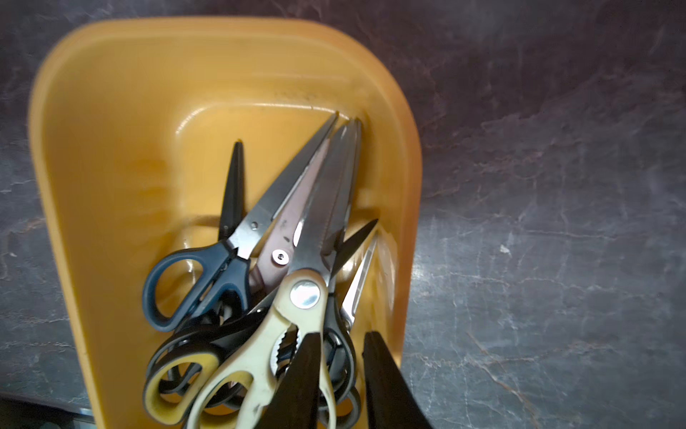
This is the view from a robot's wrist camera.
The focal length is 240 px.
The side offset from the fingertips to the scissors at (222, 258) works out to 7 cm to the left.
